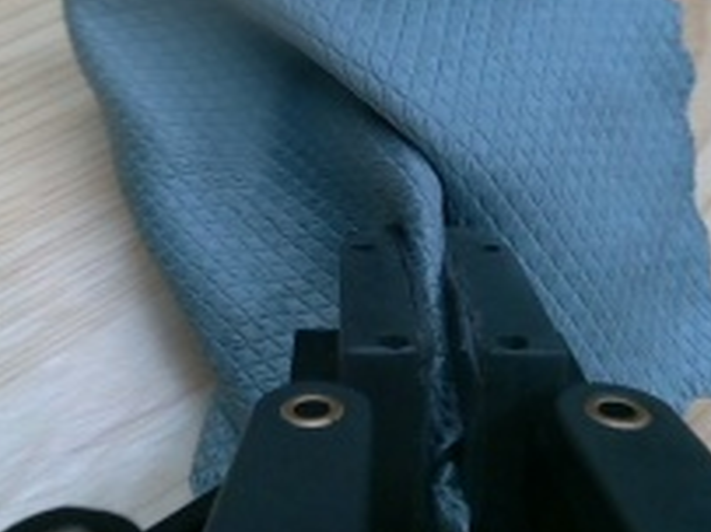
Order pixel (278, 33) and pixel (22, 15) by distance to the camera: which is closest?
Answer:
pixel (278, 33)
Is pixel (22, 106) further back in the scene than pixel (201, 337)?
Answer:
Yes.
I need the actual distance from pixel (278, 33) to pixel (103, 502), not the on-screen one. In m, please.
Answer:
0.081
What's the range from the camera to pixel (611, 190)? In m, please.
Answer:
0.129
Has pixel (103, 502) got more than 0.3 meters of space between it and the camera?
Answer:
No.
